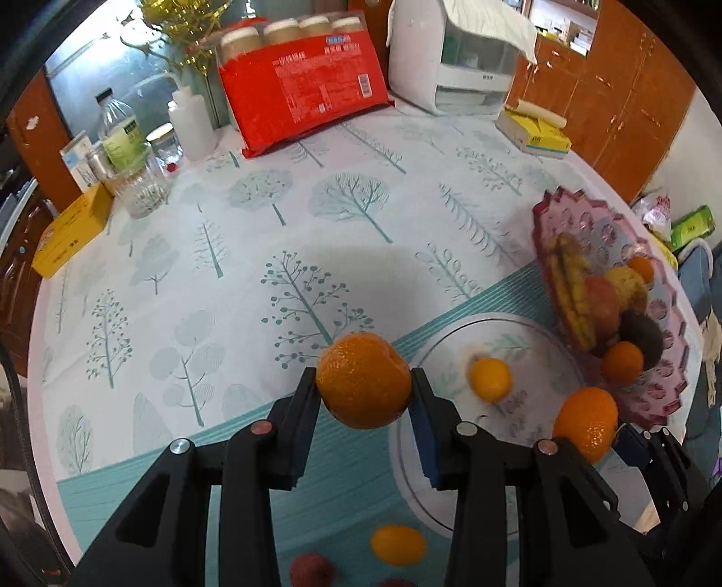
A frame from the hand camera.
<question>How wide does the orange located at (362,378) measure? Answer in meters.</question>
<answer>0.034</answer>
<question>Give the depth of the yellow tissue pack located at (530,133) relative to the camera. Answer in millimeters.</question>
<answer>347</answer>
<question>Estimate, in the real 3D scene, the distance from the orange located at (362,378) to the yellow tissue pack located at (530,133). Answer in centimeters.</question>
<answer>51.1</answer>
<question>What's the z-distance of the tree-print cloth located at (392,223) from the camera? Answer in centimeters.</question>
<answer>27.9</answer>
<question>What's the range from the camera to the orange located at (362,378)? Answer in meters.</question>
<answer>0.095</answer>
